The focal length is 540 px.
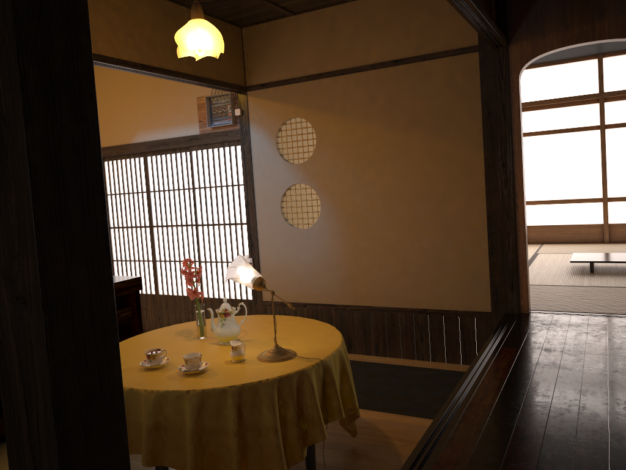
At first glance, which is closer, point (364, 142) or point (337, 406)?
point (337, 406)

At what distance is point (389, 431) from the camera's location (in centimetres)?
330

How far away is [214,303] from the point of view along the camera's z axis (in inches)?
219

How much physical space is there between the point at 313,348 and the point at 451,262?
1963 millimetres

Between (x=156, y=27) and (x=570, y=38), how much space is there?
119 inches

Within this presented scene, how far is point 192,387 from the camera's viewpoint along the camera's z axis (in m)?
2.31

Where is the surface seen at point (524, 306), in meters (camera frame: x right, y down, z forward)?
(1.60, 0.66, 4.11)

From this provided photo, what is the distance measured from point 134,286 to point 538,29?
3386 millimetres

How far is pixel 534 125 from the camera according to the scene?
11.7 m

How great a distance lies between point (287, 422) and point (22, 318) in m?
1.91

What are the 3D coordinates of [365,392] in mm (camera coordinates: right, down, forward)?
(382, 1251, 3916)

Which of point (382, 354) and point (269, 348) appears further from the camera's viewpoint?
point (382, 354)

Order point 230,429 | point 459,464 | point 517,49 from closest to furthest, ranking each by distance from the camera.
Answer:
point 459,464 → point 230,429 → point 517,49

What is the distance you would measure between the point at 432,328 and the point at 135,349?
2.47 metres

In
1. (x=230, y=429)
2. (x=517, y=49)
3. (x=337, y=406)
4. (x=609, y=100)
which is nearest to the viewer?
(x=230, y=429)

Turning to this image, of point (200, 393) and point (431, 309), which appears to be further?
point (431, 309)

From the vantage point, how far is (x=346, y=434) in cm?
329

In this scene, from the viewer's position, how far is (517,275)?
13.5 feet

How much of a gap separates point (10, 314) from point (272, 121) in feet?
14.6

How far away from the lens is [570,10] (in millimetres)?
3792

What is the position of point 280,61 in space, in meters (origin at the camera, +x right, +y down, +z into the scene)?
(-0.29, -1.43, 4.92)

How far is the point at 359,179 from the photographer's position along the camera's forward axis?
4.66 m

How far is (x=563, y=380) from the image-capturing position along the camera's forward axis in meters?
2.77
